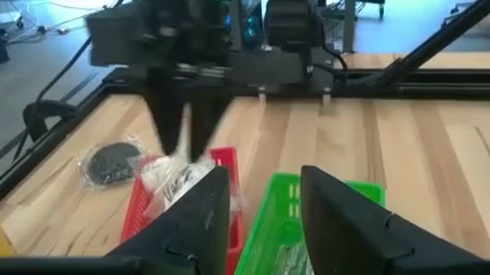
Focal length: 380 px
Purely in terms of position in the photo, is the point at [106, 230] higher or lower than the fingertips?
lower

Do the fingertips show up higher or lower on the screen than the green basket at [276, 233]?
higher

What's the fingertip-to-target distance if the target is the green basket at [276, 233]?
29.6 cm

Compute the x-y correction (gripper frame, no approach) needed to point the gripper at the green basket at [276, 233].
right by 3.0 cm, then down by 18.9 cm

